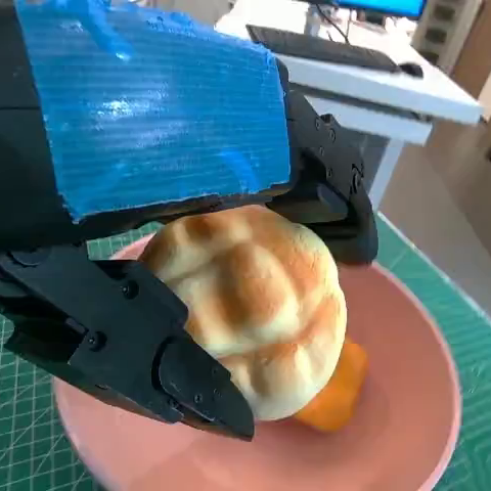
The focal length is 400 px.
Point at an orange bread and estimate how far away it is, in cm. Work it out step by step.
Pixel: (328, 411)
Endpoints: (315, 428), (365, 353)
Span in the image = sqrt((365 - 315)**2 + (428 - 353)**2) = 90 px
Actual span ~ 5.3 cm
Distance from the camera = focal length * actual span / span in the image = 400 * 5.3 / 90 = 23.6 cm
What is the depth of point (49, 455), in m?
0.218
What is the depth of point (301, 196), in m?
0.122
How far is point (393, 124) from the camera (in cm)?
110.0
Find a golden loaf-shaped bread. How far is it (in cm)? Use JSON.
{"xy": [254, 275], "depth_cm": 11.5}
